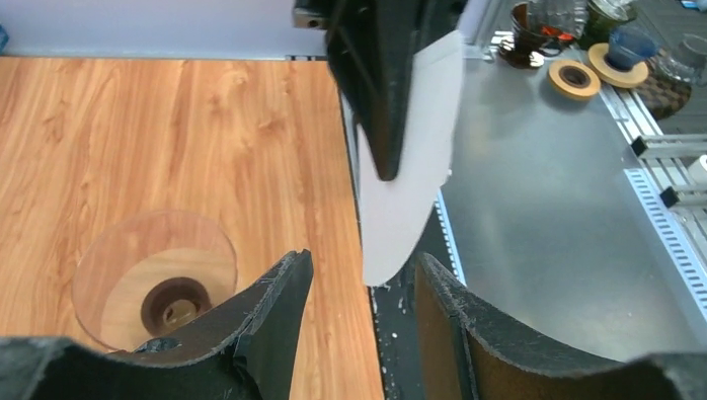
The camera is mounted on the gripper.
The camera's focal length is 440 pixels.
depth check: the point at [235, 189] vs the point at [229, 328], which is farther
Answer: Farther: the point at [235, 189]
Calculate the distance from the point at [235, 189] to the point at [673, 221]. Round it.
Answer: 69 centimetres or so.
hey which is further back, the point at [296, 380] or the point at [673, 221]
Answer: I'd go with the point at [673, 221].
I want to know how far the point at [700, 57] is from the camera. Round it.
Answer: The point at [700, 57] sits about 105 centimetres away.
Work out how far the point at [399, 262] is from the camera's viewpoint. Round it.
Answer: The point at [399, 262] sits about 21 centimetres away.
